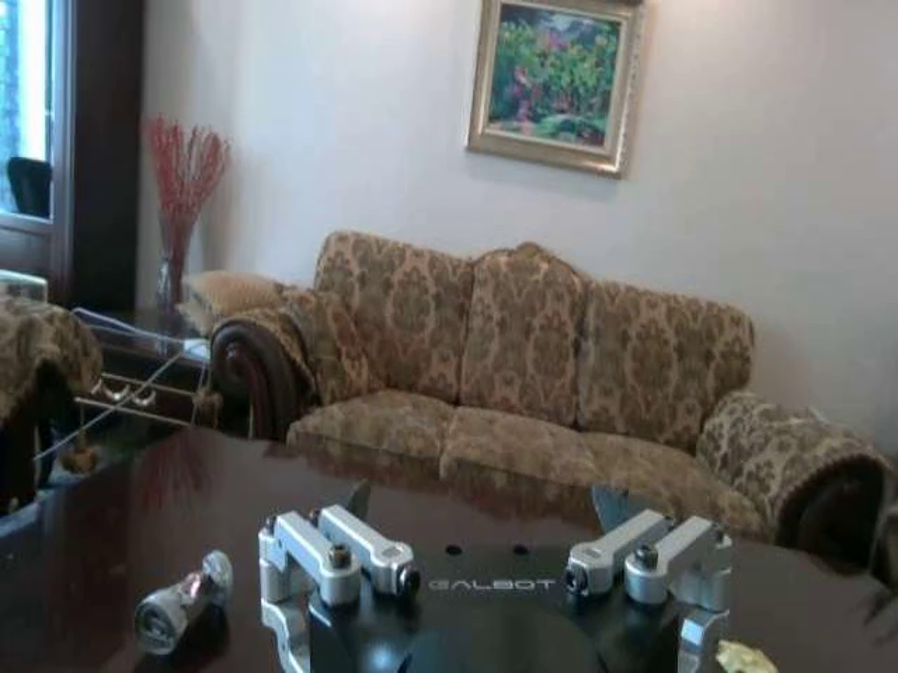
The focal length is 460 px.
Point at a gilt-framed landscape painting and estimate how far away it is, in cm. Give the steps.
Location: (556, 59)
Edges: (476, 72), (634, 89)
Size in pixels = √((634 − 476)² + (89 − 72)²) = 159 px
Physical size ≈ 80.7 cm
Distance from the camera = focal length × physical size ÷ size in pixels = 460 × 80.7 ÷ 159 = 233.5 cm
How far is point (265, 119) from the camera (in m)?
2.493
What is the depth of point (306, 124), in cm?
247.7
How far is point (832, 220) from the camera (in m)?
2.295
